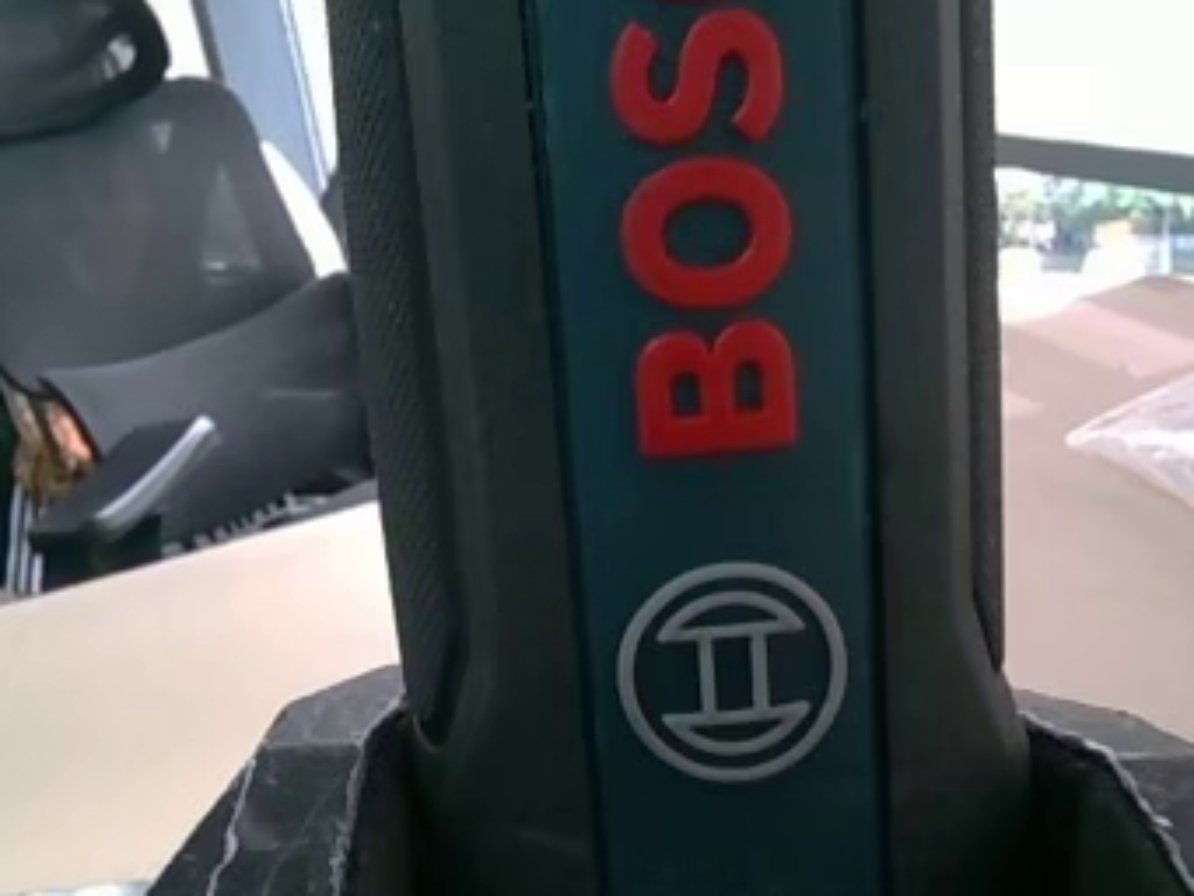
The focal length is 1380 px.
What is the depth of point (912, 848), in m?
0.074
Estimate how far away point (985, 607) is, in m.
0.074
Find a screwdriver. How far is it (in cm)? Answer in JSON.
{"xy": [681, 428], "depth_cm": 6.7}
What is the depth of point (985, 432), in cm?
7.1
